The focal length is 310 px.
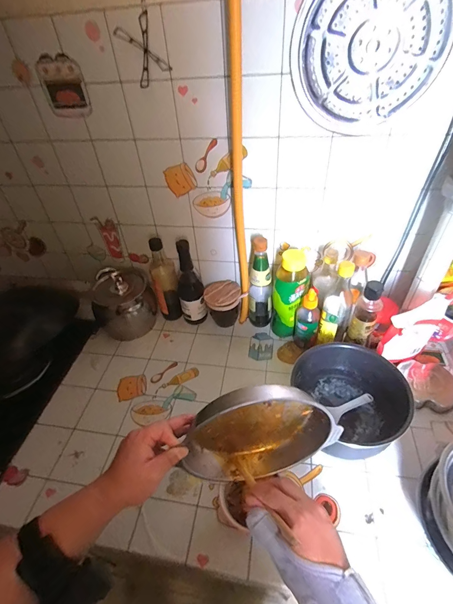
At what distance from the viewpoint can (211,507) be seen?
549 mm

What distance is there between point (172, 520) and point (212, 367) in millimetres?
322

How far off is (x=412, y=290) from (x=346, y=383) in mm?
250

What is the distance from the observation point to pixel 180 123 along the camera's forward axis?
613 millimetres

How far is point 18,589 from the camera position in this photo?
0.318 m

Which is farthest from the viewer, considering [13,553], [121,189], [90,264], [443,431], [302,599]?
[90,264]

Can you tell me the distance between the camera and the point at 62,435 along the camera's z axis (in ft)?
2.137

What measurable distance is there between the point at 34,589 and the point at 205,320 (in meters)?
0.621

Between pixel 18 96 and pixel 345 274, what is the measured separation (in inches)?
28.91

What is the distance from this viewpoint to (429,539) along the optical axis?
1.608 feet

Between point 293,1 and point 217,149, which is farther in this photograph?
point 217,149

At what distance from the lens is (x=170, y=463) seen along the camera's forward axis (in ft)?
1.309

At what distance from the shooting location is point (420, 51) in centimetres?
47.8

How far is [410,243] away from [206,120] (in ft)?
1.674

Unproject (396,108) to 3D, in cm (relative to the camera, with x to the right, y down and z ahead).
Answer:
(29.2, -33.1, 53.4)

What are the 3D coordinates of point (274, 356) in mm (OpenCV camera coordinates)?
(119, 136, 781)

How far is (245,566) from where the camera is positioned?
0.485m

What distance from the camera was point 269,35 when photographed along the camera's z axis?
1.637 ft

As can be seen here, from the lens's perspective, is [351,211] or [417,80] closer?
[417,80]

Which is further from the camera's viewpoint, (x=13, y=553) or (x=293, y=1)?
(x=293, y=1)

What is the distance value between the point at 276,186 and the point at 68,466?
0.704 metres

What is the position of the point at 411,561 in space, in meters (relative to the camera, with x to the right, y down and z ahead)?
(0.284, 0.397, 0.477)

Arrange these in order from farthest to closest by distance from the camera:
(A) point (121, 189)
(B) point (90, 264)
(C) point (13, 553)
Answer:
(B) point (90, 264) → (A) point (121, 189) → (C) point (13, 553)
